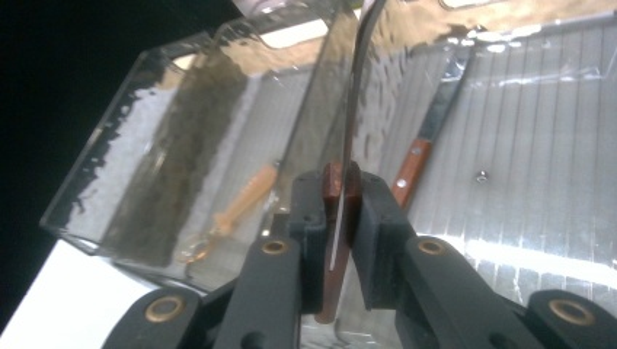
The knife @ (427, 149) has a depth from the camera of 22.8cm.
The utensil @ (335, 218) has a depth from the camera of 9.2cm.
The surface at (41, 301) has a depth from the camera of 44.4cm.
The surface at (271, 335) has a depth from the camera of 4.7cm.
The surface at (264, 111) has a depth from the camera of 36.2cm.
The surface at (111, 31) has a depth from the camera of 108.7cm.
The surface at (210, 133) appears at a camera distance of 34.3cm.
